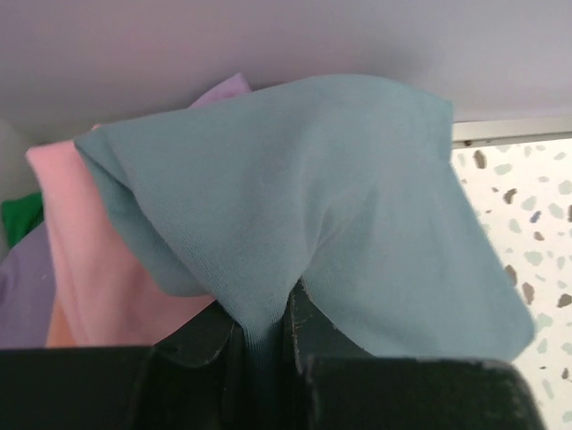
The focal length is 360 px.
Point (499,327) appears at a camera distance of 252 millimetres.
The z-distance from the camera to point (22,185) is 272 millimetres.
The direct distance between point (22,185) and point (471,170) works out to 397 millimetres.
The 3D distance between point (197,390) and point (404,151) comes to 215 millimetres.
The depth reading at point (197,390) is 63 millimetres.
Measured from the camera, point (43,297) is 217 millimetres away.
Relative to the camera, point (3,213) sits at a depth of 256 millimetres.
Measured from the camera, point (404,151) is 242 millimetres away.
